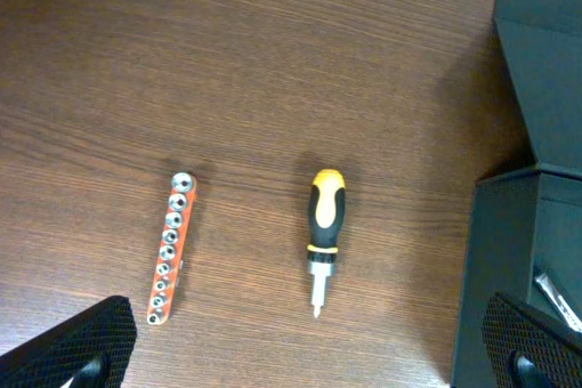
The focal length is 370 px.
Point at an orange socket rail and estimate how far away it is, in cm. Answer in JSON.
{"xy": [182, 199], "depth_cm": 29.5}
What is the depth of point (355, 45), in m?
0.34
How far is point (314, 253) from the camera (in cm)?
29.5
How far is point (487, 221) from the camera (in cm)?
30.7
